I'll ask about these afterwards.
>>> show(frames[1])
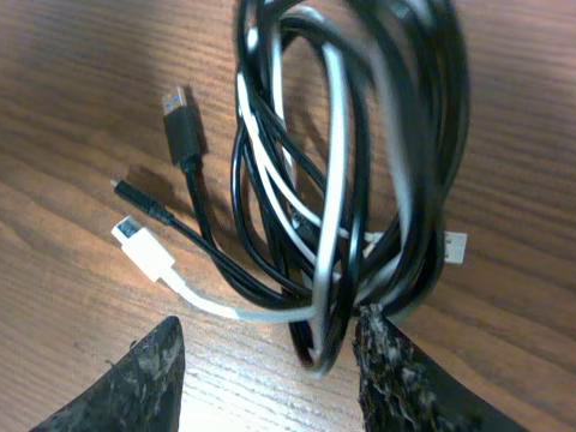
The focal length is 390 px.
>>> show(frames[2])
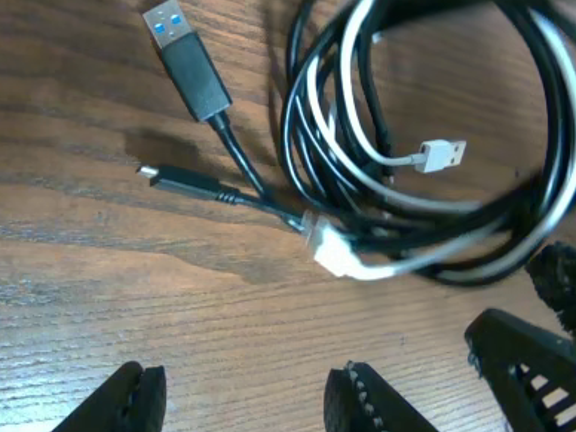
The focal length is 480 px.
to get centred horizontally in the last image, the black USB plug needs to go right.
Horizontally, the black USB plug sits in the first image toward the left.
